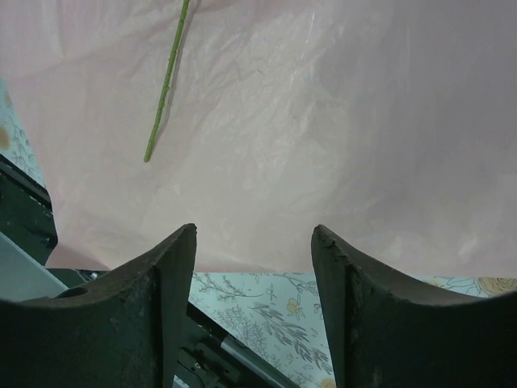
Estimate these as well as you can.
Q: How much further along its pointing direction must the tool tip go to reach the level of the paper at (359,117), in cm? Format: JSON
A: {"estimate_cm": 12.6}
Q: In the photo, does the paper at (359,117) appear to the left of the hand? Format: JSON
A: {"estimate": false}
